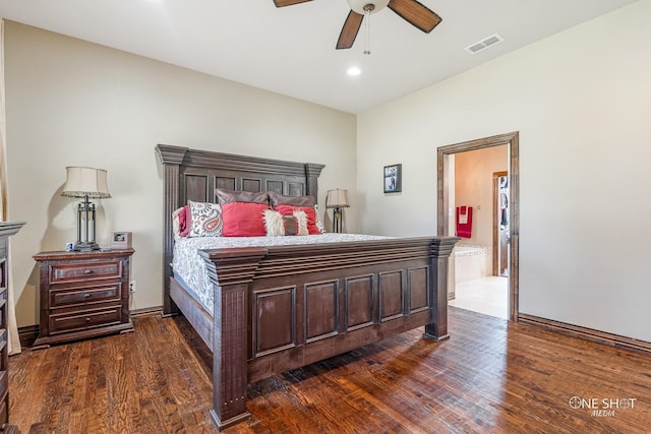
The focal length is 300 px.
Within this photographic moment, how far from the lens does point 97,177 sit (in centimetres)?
280

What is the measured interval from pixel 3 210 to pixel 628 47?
17.8 feet

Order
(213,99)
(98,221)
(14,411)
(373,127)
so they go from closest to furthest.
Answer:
(14,411) → (98,221) → (213,99) → (373,127)

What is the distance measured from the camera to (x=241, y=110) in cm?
405

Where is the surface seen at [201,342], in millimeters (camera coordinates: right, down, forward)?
(-1086, 1100, 2672)

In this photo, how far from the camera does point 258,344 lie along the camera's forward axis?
1.77 metres

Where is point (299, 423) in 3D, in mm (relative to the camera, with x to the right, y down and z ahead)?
(-137, 1087, 1600)

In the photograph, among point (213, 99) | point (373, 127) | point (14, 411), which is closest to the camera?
point (14, 411)

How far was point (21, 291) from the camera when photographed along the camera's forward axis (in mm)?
2801

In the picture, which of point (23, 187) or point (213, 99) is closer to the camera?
point (23, 187)

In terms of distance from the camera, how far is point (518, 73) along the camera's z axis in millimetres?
3215

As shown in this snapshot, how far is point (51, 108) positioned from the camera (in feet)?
9.58

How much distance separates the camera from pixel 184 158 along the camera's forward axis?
3.53 meters

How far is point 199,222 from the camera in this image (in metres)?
3.14

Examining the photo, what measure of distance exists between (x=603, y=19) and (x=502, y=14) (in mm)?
903

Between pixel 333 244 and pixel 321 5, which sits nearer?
pixel 333 244

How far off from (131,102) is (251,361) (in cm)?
310

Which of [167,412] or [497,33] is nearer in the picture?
[167,412]

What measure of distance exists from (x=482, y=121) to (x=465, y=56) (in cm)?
74

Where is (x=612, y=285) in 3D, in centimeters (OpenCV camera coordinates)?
(249, 59, 263)

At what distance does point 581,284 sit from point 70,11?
16.9 feet

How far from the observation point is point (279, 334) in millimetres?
1846

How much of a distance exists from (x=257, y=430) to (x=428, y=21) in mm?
2892
